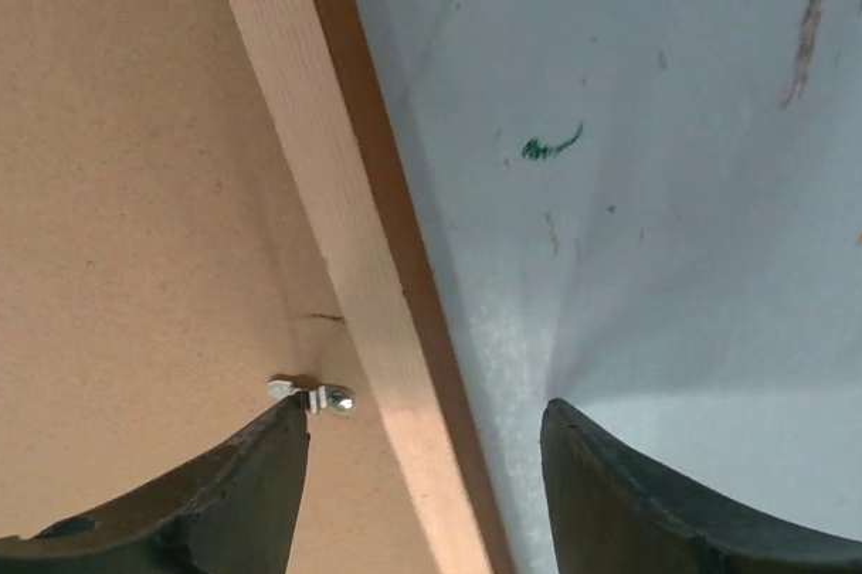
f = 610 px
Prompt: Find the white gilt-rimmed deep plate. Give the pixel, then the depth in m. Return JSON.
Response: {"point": null, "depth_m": null}

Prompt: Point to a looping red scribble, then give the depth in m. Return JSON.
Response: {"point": null, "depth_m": null}

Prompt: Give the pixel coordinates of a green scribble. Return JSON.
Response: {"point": [550, 143]}

